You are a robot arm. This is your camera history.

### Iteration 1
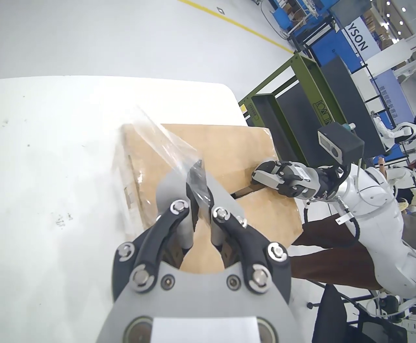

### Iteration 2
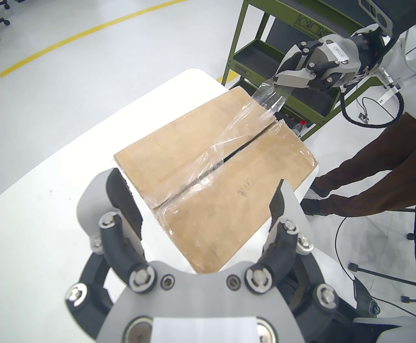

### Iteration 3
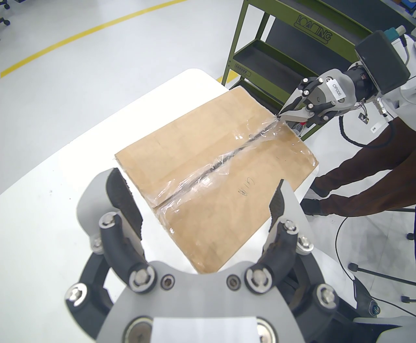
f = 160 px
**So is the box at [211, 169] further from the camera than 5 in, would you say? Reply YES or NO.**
YES

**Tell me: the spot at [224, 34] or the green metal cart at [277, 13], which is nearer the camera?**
green metal cart at [277, 13]

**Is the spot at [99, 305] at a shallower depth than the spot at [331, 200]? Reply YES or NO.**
YES

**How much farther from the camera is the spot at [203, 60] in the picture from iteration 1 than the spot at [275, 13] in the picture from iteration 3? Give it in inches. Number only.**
37.8

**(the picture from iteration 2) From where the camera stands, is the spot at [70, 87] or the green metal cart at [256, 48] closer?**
green metal cart at [256, 48]

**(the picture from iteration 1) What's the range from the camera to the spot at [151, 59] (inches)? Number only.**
47.5

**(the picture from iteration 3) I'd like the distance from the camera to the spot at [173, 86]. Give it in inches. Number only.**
21.1

